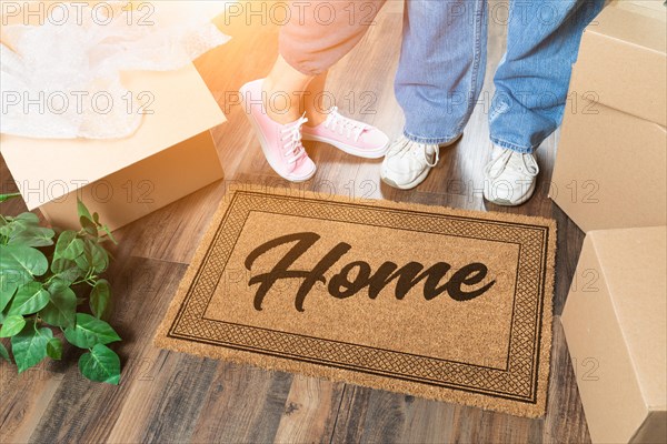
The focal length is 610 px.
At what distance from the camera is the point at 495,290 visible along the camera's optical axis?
112 cm

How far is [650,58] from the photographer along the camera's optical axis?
895 millimetres

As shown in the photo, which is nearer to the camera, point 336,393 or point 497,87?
point 336,393

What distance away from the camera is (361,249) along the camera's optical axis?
1208 mm

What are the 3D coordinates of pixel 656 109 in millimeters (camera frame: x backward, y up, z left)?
(-926, 172, -494)

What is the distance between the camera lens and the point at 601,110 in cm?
103

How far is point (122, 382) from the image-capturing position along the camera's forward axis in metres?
1.05

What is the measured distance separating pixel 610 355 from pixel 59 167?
96 centimetres

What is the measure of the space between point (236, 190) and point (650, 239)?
2.72 ft

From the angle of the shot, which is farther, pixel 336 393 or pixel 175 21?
pixel 175 21

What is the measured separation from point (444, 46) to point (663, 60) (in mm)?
376

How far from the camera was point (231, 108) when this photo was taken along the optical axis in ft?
5.12

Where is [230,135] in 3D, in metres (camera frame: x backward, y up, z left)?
(-1.49, 0.21, 0.25)

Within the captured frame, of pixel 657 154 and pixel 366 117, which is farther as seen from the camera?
pixel 366 117

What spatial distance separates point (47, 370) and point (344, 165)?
74cm

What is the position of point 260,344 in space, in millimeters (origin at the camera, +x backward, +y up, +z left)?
(-1078, -219, 130)

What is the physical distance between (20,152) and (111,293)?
31 centimetres

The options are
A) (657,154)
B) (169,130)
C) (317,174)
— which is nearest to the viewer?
(657,154)

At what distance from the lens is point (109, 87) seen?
1.18m

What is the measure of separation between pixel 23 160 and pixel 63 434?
0.48m

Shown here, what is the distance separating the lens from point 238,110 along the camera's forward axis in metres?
1.55

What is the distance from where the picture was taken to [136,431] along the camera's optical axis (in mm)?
991

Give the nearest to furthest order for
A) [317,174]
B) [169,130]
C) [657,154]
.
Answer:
[657,154] < [169,130] < [317,174]
